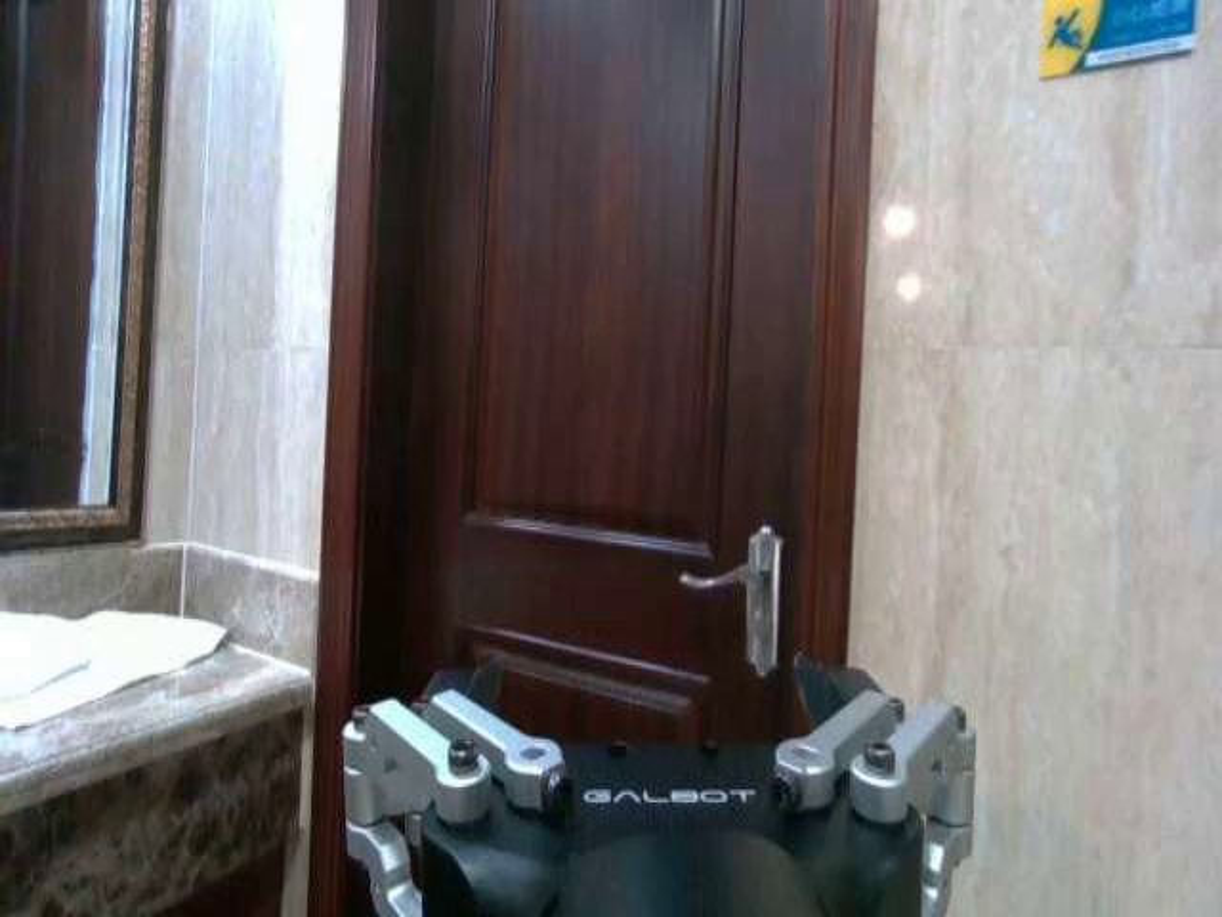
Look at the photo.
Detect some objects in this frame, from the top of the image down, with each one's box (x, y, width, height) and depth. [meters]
framed wall mirror: [0, 0, 164, 550], 1.542 m
dark wooden door: [401, 0, 430, 741], 0.935 m
white towel: [0, 611, 225, 119], 0.955 m
white towel: [0, 611, 90, 92], 0.863 m

